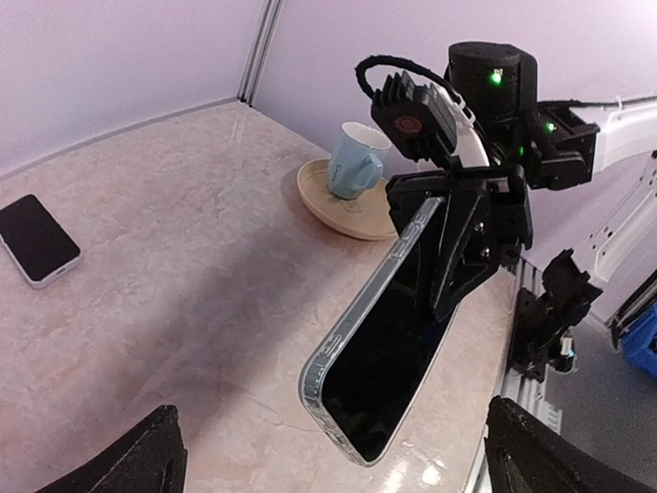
Q1. If the gripper were to line up with the phone at (39, 247), would it shift left or right? Tell me briefly.
A1. Left, judging by the image.

Q2. What is the remaining forward travel for the fingers to reach the phone at (39, 247) (cm)? No need to be exact. Tell me briefly.
A2. About 23 centimetres along the axis.

